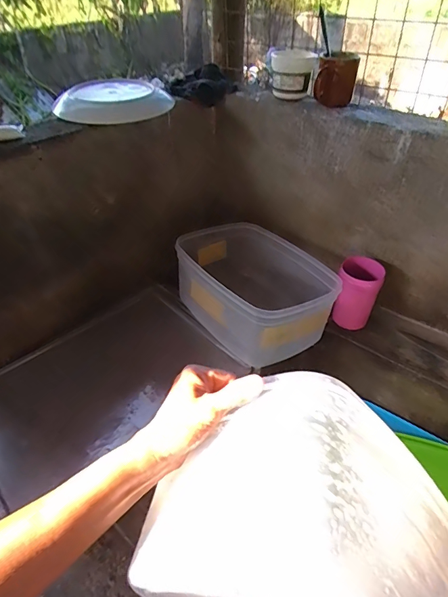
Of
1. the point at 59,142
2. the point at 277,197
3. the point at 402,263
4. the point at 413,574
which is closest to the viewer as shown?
the point at 413,574

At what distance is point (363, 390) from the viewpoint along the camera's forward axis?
88.7cm

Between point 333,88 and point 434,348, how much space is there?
1.829ft

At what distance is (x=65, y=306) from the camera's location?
31.30 inches

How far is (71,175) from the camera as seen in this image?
0.714m

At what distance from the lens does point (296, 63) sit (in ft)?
2.598

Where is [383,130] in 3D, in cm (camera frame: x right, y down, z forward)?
(28.5, -30.1, 71.3)

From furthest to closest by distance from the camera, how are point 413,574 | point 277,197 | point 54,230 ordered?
1. point 277,197
2. point 54,230
3. point 413,574

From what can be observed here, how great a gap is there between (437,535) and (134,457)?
0.888ft

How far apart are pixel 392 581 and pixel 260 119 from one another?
0.826 meters

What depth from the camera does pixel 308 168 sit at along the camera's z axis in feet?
2.796

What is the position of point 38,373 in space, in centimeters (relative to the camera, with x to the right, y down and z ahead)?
(-35.7, 14.4, 76.8)

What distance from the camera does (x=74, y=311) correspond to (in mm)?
806

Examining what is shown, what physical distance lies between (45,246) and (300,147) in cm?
55.2

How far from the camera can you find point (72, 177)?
717mm

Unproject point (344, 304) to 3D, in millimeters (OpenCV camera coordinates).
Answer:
(248, 13, 821)

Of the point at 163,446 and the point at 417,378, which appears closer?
the point at 163,446

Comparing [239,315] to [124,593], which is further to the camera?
[124,593]

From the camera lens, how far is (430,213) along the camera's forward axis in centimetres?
74.5

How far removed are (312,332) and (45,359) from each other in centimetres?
52.8

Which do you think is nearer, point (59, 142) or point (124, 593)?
point (59, 142)

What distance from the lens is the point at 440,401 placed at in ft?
2.566

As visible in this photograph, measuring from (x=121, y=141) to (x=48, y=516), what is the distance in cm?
66.2
